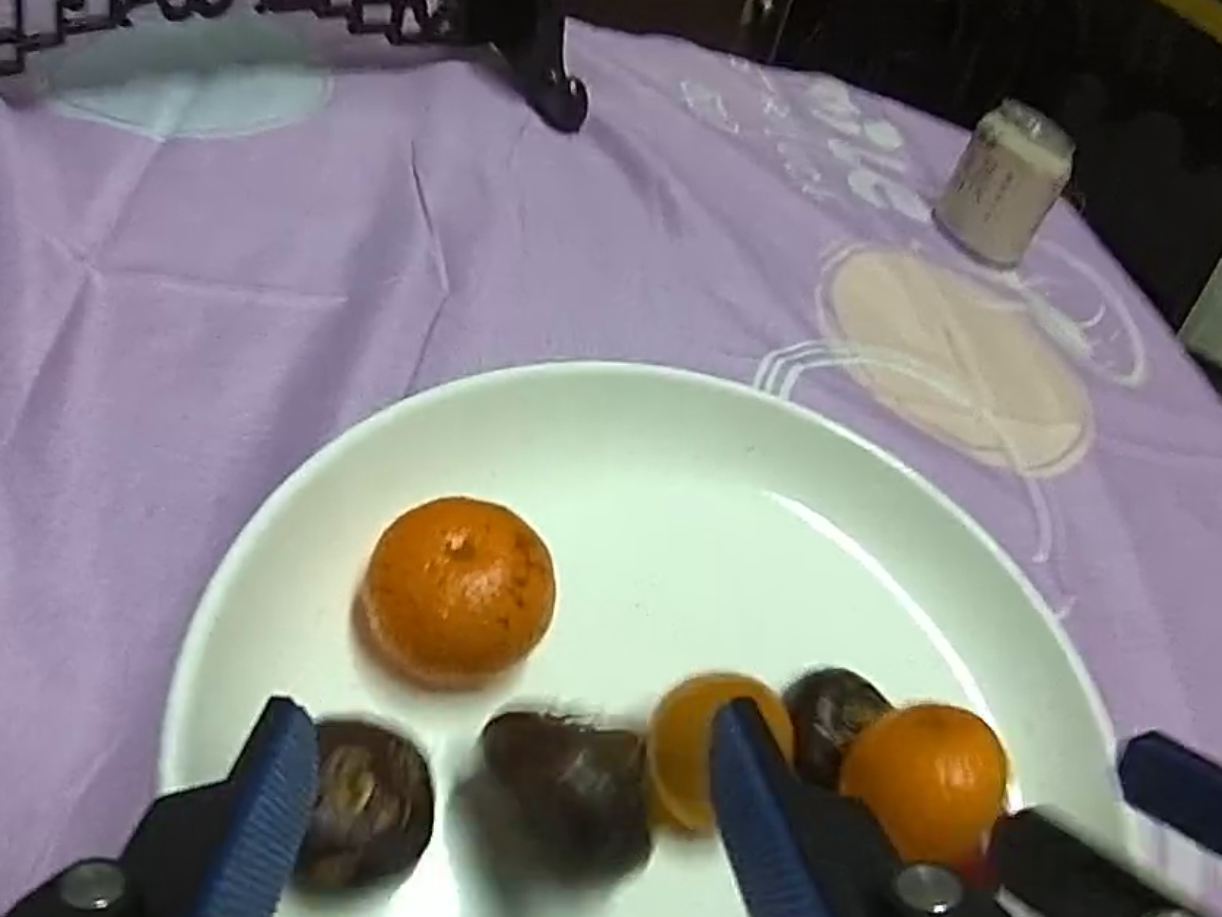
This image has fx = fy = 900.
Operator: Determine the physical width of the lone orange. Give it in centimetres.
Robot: About 4.4 centimetres
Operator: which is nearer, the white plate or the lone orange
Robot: The lone orange
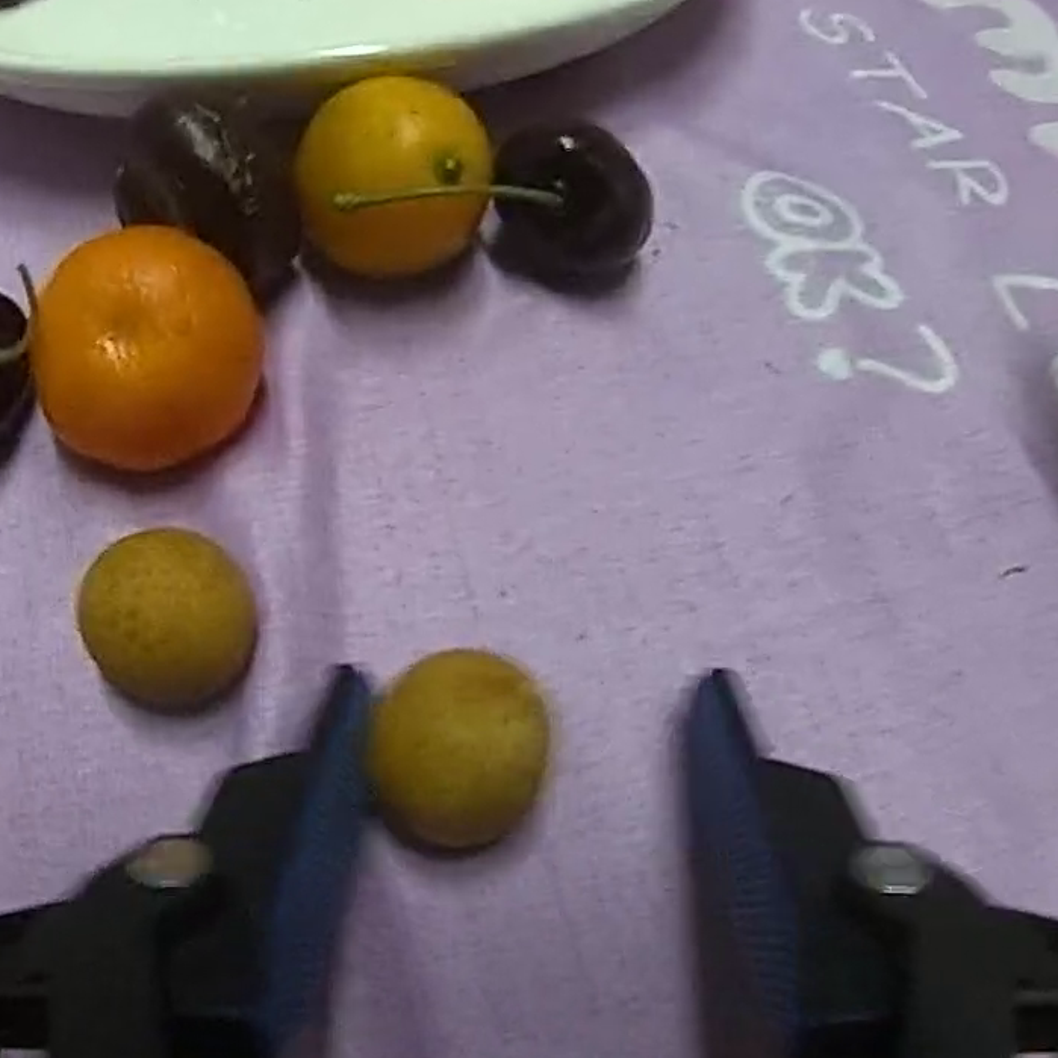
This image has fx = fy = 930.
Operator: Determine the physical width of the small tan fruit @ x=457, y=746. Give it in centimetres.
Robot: About 2.2 centimetres
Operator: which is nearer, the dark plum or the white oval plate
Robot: The dark plum
